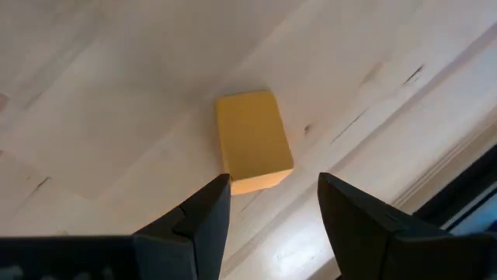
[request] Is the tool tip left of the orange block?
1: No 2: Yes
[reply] 1
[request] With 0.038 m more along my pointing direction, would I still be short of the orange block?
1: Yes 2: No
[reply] 2
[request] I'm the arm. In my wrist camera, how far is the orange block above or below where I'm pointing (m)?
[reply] Up 0.014 m
